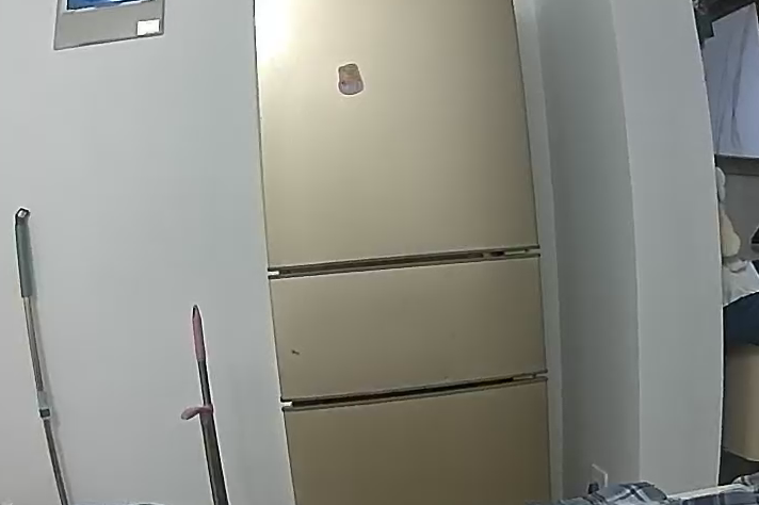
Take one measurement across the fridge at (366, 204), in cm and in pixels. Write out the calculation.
True size ~ 51.8 cm
Opposite edges: (264, 213), (532, 191)
Apparent size = sqrt((532 - 264)**2 + (213 - 191)**2) = 269 px
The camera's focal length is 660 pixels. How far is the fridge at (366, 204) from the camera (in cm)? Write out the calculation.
Distance = focal length * true size / apparent size = 660 * 51.8 / 269 = 127.1 cm
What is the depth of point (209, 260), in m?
1.65
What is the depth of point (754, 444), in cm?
153.5
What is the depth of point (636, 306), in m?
1.42
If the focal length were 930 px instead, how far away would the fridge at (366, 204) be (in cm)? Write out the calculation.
Distance = focal length * true size / apparent size = 930 * 51.8 / 269 = 179.1 cm
